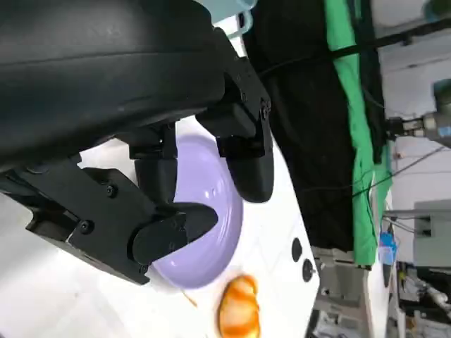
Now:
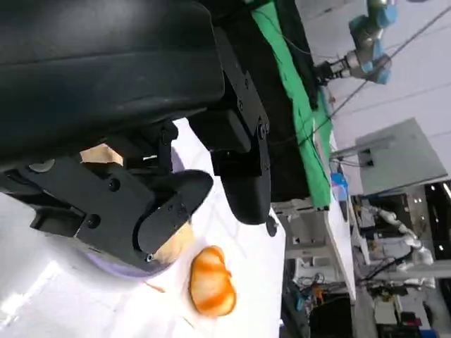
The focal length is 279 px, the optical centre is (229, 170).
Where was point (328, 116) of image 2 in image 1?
[389, 172]
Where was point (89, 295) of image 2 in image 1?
[136, 289]
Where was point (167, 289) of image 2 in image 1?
[199, 304]
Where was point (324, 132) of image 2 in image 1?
[382, 187]
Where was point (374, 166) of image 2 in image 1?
[431, 237]
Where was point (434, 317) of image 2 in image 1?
out of view
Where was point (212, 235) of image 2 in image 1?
[250, 264]
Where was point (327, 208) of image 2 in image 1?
[369, 268]
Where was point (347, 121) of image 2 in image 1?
[410, 181]
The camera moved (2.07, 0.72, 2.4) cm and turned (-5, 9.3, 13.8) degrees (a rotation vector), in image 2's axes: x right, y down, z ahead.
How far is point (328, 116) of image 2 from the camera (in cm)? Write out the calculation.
Match in image 1: (389, 172)
Lens distortion: small
Corrected for the turn = (389, 172) rotated by (5, -9.3, -13.8) degrees = (328, 118)
Parallax in y = 118 - 116 = 2 px, too small to triangulate
Depth by eye: about 150.3 cm
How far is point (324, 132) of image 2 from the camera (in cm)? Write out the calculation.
Match in image 1: (382, 187)
Lens distortion: small
Corrected for the turn = (382, 187) rotated by (5, -9.3, -13.8) degrees = (325, 133)
Parallax in x = 325 - 324 = 1 px, too small to triangulate
Depth by eye: about 134.3 cm
